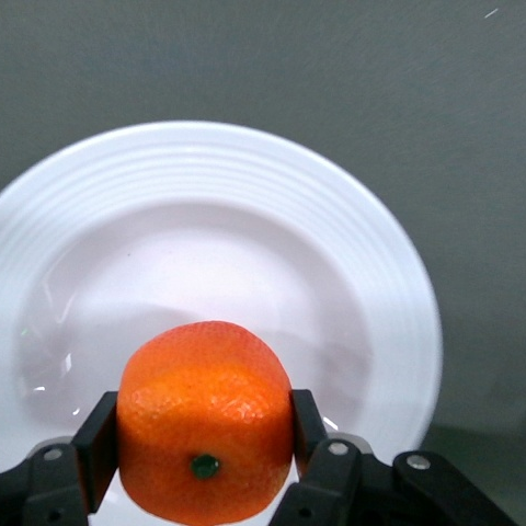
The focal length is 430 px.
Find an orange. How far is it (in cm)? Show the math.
Pixel: (204, 413)
Edges: (117, 428), (292, 419)
Size in the image = √((292 − 117)² + (428 − 419)²) = 175 px
Real size ≈ 5.7 cm
Depth = focal length × real size / size in the image = 430 × 5.7 / 175 = 14.0 cm
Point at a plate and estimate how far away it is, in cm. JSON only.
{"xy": [148, 229], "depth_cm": 18.8}
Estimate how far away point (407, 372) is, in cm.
20.4
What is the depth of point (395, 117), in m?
0.191
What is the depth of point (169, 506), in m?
0.133
